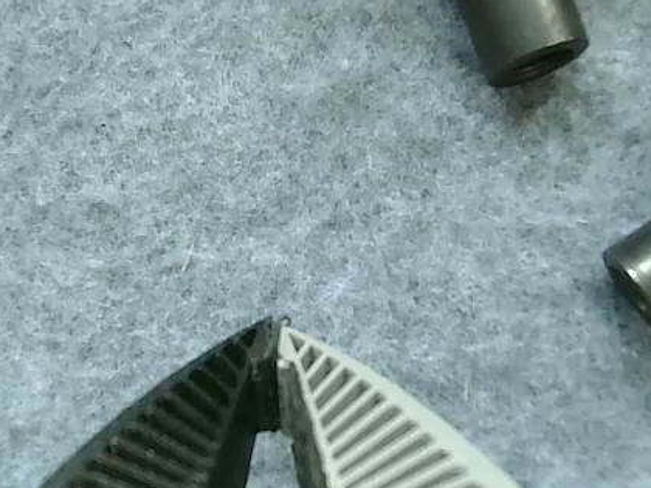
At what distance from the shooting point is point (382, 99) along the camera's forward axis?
0.136 m

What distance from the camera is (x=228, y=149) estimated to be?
14.3 cm

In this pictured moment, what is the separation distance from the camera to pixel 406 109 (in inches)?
5.30

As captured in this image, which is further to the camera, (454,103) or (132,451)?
(454,103)

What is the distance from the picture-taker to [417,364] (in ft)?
0.434

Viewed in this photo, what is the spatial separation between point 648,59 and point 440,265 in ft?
0.170

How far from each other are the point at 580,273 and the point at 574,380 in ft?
0.063

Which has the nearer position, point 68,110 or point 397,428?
point 397,428

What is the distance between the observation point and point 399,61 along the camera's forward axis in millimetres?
135

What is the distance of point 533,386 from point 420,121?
5.3 cm

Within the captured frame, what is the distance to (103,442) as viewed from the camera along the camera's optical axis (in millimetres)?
93

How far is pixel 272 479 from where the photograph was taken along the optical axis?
138mm

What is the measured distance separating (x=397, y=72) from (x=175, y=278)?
61 millimetres

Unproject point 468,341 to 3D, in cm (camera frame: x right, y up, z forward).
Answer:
(2.7, -1.8, 13.0)

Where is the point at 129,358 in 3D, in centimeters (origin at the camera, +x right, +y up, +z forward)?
(-4.1, -2.4, 14.6)

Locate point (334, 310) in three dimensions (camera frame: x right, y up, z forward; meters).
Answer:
(0.002, -0.013, 0.136)

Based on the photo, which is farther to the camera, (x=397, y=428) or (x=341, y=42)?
(x=341, y=42)

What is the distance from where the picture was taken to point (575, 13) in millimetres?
118

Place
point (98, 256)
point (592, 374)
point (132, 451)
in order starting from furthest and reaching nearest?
point (98, 256) → point (592, 374) → point (132, 451)

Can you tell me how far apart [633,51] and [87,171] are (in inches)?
4.34

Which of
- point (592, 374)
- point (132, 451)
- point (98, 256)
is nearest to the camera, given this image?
point (132, 451)

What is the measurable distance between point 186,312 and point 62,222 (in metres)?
0.035

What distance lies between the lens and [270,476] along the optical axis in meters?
0.138
